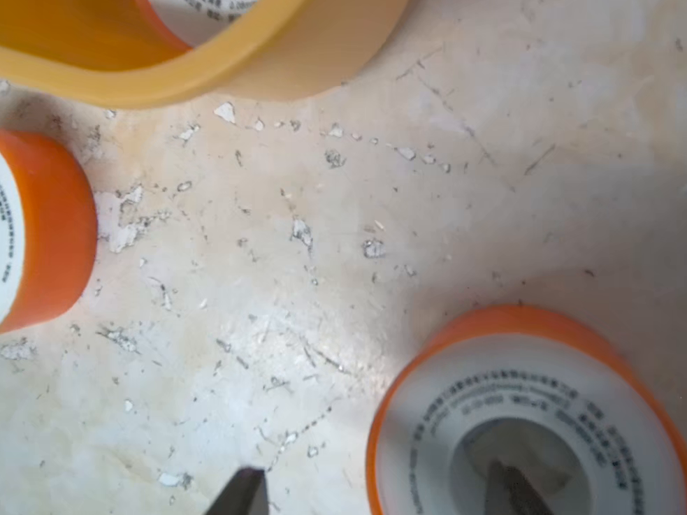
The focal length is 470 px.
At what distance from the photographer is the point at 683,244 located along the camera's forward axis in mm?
111

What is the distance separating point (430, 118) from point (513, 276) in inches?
1.80

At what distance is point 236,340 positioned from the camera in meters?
0.158

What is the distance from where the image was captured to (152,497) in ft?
0.583

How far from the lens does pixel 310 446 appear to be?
0.152 m

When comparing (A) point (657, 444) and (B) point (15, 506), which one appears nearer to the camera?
(A) point (657, 444)

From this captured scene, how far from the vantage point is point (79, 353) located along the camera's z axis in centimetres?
18.3

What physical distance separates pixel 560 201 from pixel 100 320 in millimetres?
160

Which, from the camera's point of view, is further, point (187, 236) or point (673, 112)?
point (187, 236)

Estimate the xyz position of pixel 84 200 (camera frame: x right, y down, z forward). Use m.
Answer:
(-0.091, -0.019, 0.168)

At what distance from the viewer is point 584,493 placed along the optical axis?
103mm

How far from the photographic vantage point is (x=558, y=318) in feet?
0.386

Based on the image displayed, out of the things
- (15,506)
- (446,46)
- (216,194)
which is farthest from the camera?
(15,506)

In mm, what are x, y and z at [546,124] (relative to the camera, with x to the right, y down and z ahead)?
(52, -32, 118)

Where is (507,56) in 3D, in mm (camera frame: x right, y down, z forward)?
(43, -49, 119)

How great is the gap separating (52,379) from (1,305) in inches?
1.67

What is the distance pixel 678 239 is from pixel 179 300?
0.485 ft

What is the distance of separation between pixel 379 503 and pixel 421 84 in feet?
0.330

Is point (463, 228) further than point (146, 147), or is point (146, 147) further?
point (146, 147)

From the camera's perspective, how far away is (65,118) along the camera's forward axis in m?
0.173

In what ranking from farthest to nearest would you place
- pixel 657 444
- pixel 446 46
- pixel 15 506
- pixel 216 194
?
1. pixel 15 506
2. pixel 216 194
3. pixel 446 46
4. pixel 657 444

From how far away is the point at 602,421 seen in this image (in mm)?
98

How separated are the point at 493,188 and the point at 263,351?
0.085 meters
